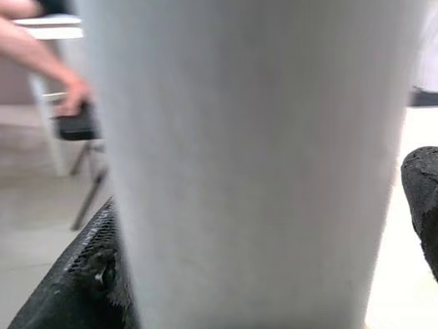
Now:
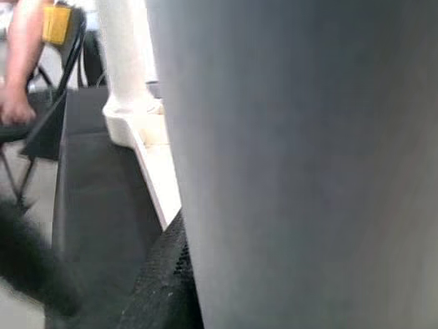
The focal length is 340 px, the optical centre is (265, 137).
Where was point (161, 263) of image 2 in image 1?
on the gripper
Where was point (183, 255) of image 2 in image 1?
on the gripper
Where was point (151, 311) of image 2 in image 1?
on the gripper
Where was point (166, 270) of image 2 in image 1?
on the gripper
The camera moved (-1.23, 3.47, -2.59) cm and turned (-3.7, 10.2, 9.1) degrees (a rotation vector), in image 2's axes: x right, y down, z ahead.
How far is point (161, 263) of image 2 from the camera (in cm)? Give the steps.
Match in image 1: it moves with the camera, so can't triangulate
Depth: about 6.8 cm
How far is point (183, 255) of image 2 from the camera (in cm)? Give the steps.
Match in image 1: it moves with the camera, so can't triangulate
Depth: about 6.9 cm
